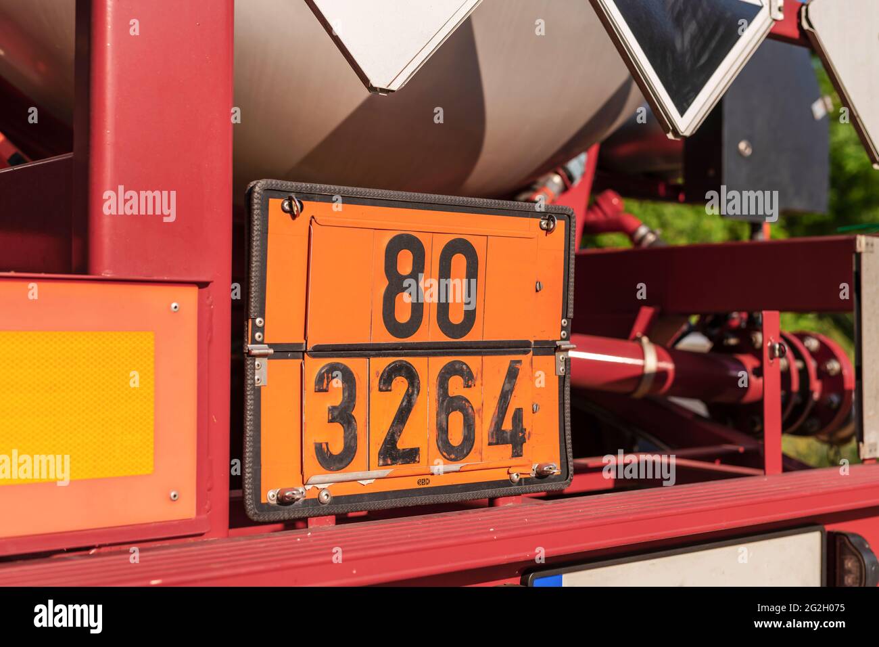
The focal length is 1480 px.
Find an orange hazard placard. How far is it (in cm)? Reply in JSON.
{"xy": [403, 350], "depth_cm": 146.2}
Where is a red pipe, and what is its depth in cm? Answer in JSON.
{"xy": [665, 373], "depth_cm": 205.5}
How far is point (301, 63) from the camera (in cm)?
157.7
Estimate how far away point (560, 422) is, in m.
1.556
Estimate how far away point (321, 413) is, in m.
1.425
